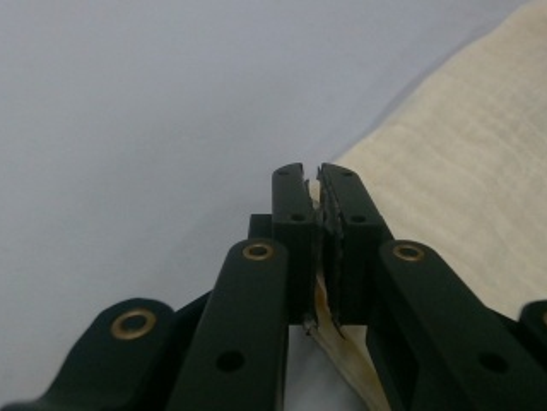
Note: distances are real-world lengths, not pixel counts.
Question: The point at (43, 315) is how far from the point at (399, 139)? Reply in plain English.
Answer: The 3D distance between the point at (399, 139) and the point at (43, 315) comes to 12.0 cm.

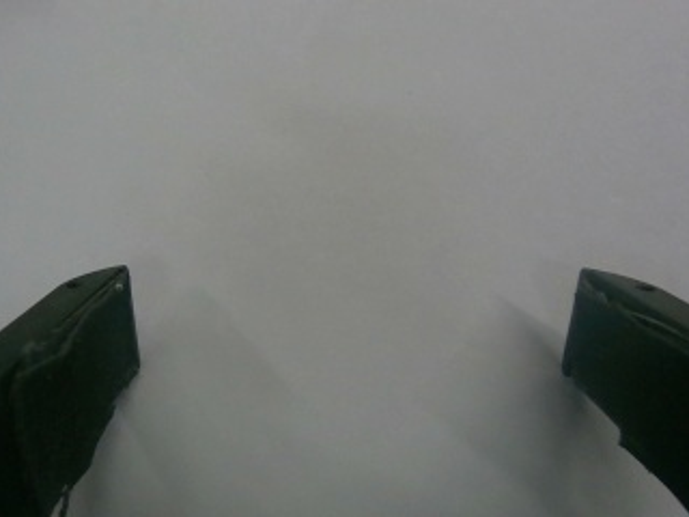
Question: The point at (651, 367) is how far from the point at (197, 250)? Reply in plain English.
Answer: The 3D distance between the point at (197, 250) and the point at (651, 367) comes to 9.9 cm.

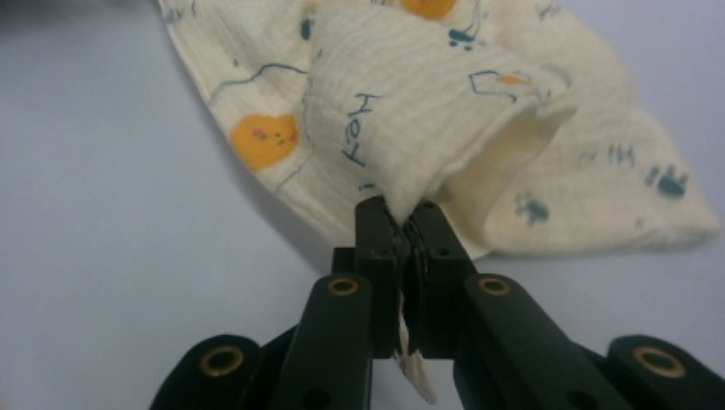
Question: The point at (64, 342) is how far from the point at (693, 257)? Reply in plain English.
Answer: The 3D distance between the point at (693, 257) and the point at (64, 342) comes to 26.6 cm.

